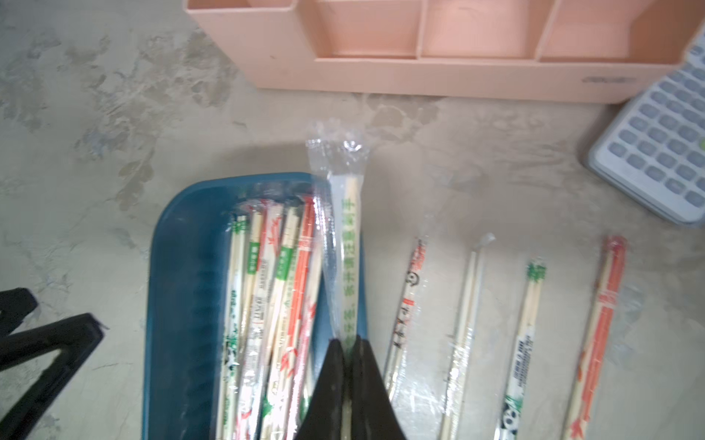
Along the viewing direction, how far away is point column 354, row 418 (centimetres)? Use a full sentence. Along the camera's viewing axis, point column 354, row 418 is 6.9 centimeters out.
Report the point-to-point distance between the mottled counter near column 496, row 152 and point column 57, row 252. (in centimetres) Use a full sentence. A string stretched from the mottled counter near column 496, row 152 to point column 57, row 252 would measure 49.1 centimeters.
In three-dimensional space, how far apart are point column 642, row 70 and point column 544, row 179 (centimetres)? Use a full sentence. Point column 642, row 70 and point column 544, row 179 sit about 8.1 centimeters from each other.
